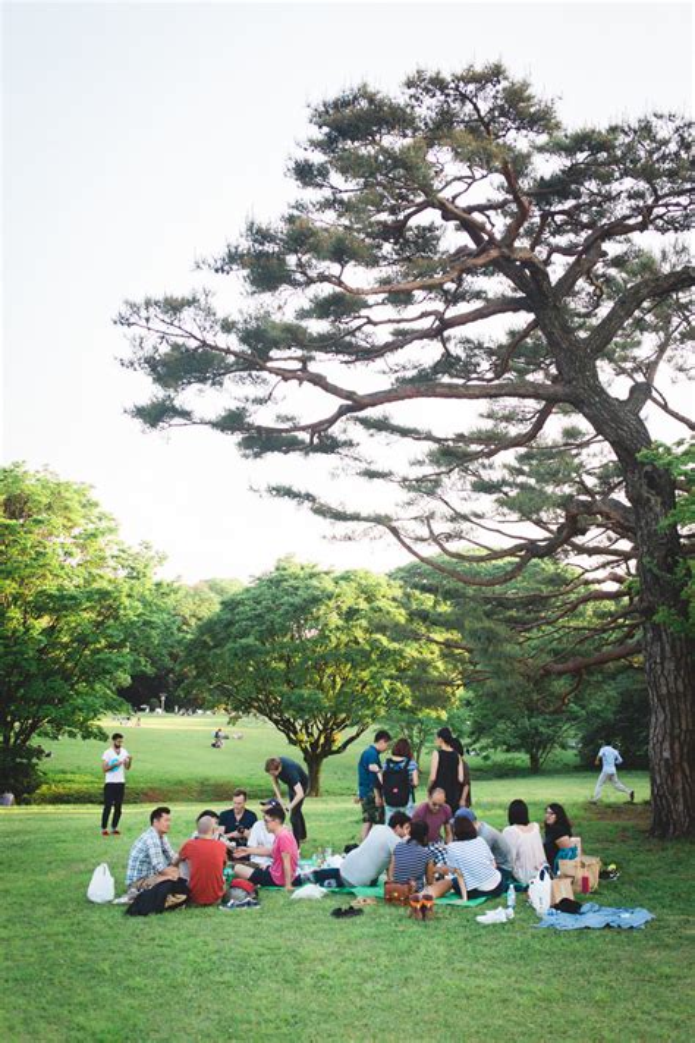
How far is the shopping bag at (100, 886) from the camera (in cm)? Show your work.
Edge pixels: (101, 863), (101, 904)
Physical size ≈ 39.8 cm
Size in the image = 904 - 863 = 41 px
Focal length ≈ 930 px
Distance = focal length × physical size / size in the image = 930 × 39.8 / 41 = 902.8 cm
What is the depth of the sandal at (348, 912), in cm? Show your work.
Edge pixels: (330, 915), (363, 908)
Physical size ≈ 29.6 cm
Size in the image = √((363 - 330)² + (915 - 908)²) = 34 px
Distance = focal length × physical size / size in the image = 930 × 29.6 / 34 = 809.6 cm
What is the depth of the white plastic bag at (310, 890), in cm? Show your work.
Edge pixels: (291, 891), (326, 891)
Physical size ≈ 33.5 cm
Size in the image = 326 - 291 = 35 px
Distance = focal length × physical size / size in the image = 930 × 33.5 / 35 = 890.1 cm
